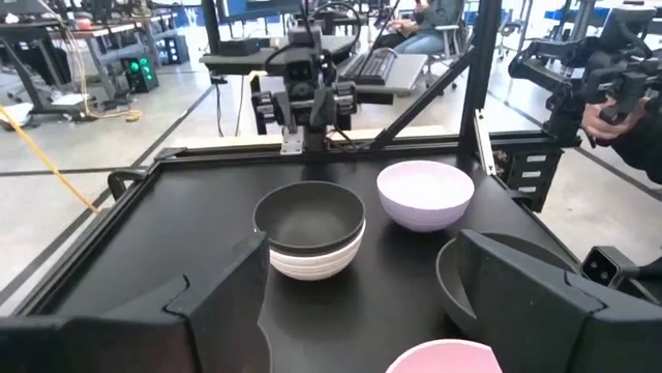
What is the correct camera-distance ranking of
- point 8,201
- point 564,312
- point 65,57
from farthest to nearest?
point 65,57, point 8,201, point 564,312

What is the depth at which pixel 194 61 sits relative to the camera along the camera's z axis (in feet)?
18.274

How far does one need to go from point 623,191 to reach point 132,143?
3862 millimetres

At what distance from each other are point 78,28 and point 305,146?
433.8 centimetres

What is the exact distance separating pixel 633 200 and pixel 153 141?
3.716 m

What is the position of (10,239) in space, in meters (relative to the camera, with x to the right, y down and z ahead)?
(-1.840, 0.286, 1.890)

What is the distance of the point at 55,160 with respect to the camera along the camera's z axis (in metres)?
2.783

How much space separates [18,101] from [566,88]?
5216mm

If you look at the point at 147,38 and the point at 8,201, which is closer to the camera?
the point at 8,201

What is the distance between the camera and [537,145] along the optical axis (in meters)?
0.802

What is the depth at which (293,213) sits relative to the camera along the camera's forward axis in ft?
1.669

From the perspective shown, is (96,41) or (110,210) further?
(96,41)

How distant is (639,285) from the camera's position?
387mm

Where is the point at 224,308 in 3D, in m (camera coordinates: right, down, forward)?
(-0.024, 0.026, 0.074)

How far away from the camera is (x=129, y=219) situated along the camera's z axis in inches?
23.83

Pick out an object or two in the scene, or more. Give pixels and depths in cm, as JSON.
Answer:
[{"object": "white bowl", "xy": [314, 262], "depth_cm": 40.0}]

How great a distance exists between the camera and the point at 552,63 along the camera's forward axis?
714mm

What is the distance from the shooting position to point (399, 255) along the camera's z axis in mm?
501
